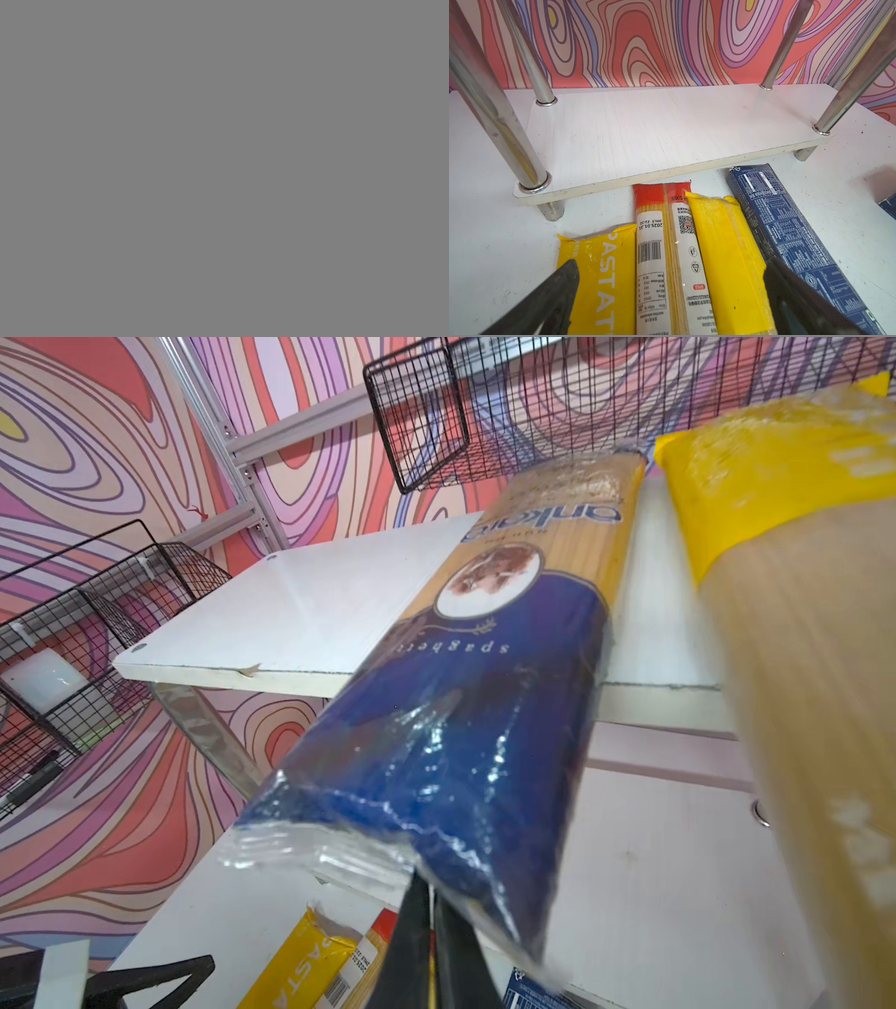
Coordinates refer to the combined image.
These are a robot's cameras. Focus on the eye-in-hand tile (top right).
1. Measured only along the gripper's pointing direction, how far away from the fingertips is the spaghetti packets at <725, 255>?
Roughly 8.6 centimeters ahead of the tips.
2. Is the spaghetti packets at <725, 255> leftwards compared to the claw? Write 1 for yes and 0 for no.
0
